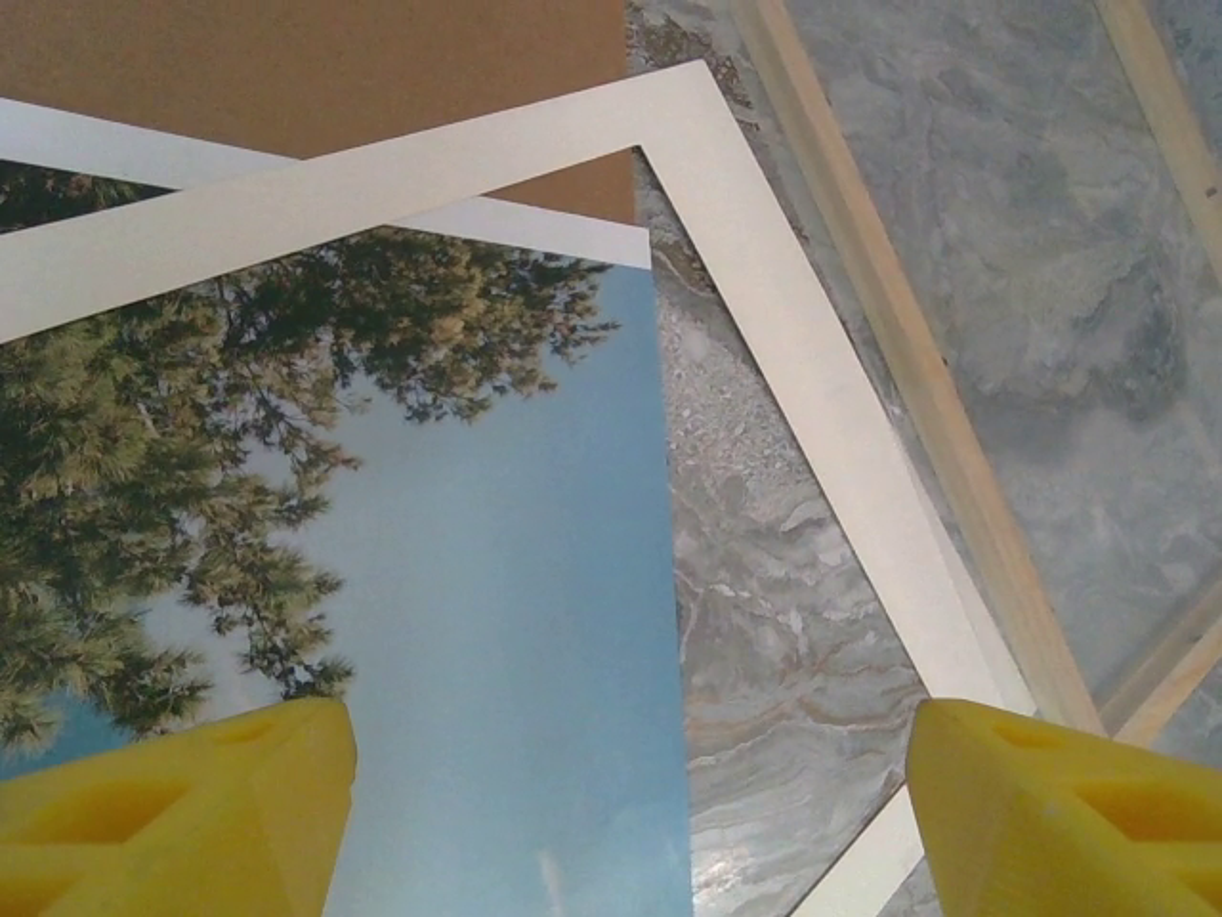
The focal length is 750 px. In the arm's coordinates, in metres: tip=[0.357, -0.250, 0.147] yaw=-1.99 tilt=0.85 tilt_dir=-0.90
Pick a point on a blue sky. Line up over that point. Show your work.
Blue sky: pixel (503, 616)
Going straight down, the gripper lands at: (416, 706)
Error right in the picture ≈ 0.023 m
Error up in the picture ≈ 0.025 m
Picture right, in the arm's axes = (cos(yaw), sin(yaw)) = (cos(-1.99), sin(-1.99)) = (-0.407, -0.913)
Picture up, in the arm's axes = (-sin(yaw), cos(yaw)) = (0.913, -0.407)
Move = error right · picture right + error up · picture up = 0.023 · (-0.407, -0.913) + 0.025 · (0.913, -0.407) = (0.013, -0.031) m
Goal = tip + move = (0.357, -0.250) + (0.013, -0.031) = (0.370, -0.281) m
Length of the move = √(0.013² + (-0.031)²) = 0.034 m
Lined up before moving (within 0.02 m)? 0.034 ≥ 0.02, so no
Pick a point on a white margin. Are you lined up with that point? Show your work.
White margin: pixel (65, 272)
Going straight down, the gripper lands at: (416, 706)
Error right in the picture ≈ -0.096 m
Error up in the picture ≈ 0.105 m
Picture right, in the arm's axes = (cos(yaw), sin(yaw)) = (cos(-1.99), sin(-1.99)) = (-0.407, -0.913)
Picture up, in the arm's axes = (-sin(yaw), cos(yaw)) = (0.913, -0.407)
Move = error right · picture right + error up · picture up = -0.096 · (-0.407, -0.913) + 0.105 · (0.913, -0.407) = (0.135, 0.045) m
Goal = tip + move = (0.357, -0.250) + (0.135, 0.045) = (0.492, -0.205) m
Length of the move = √(0.135² + 0.045²) = 0.142 m
Lined up (within 0.02 m)? 0.142 ≥ 0.02, so no
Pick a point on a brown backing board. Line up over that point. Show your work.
Brown backing board: pixel (291, 77)
Going straight down, the gripper lands at: (416, 706)
Error right in the picture ≈ -0.053 m
Error up in the picture ≈ 0.180 m
Picture right, in the arm's axes = (cos(yaw), sin(yaw)) = (cos(-1.99), sin(-1.99)) = (-0.407, -0.913)
Picture up, in the arm's axes = (-sin(yaw), cos(yaw)) = (0.913, -0.407)
Move = error right · picture right + error up · picture up = -0.053 · (-0.407, -0.913) + 0.180 · (0.913, -0.407) = (0.186, -0.025) m
Goal = tip + move = (0.357, -0.250) + (0.186, -0.025) = (0.543, -0.275) m
Length of the move = √(0.186² + (-0.025)²) = 0.188 m
Lined up before moving (within 0.02 m)? 0.188 ≥ 0.02, so no
